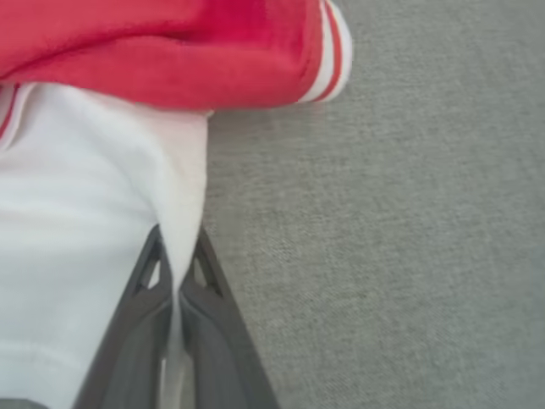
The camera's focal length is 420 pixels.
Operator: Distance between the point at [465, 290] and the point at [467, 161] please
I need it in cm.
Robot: About 4.8 cm.
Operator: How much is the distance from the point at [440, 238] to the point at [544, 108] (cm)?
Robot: About 7.8 cm.
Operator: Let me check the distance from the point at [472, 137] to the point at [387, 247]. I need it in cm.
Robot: About 5.9 cm.
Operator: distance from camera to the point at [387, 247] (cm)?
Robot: About 14.7 cm.
